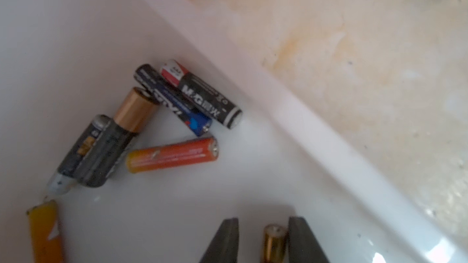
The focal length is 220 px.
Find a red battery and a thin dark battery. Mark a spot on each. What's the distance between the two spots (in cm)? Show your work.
Red battery: pixel (199, 150), depth ~ 9.4 cm
Thin dark battery: pixel (147, 77), depth ~ 9.9 cm
Gap across the image ~ 3.9 cm
Depth gap = 9.9 - 9.4 = 0.5 cm
Straight-line distance = sqrt(gap across the image**2 + depth gap**2) = sqrt(3.9**2 + 0.5**2) = 3.9 cm
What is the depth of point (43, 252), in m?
0.105
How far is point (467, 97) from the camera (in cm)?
9.0
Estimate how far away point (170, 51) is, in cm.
11.2
